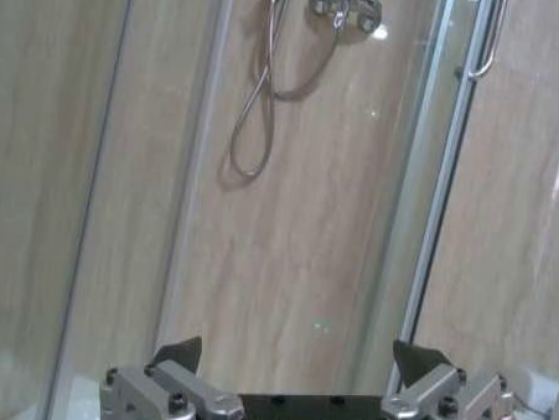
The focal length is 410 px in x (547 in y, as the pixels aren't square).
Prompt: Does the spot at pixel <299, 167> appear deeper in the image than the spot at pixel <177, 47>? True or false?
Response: True.

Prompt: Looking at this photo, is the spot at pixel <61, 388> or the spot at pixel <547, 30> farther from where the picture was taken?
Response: The spot at pixel <547, 30>.

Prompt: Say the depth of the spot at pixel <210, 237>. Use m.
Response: 1.113 m.

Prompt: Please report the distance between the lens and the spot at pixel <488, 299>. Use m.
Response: 1.107 m.

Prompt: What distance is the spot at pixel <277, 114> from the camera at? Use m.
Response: 1.119 m.

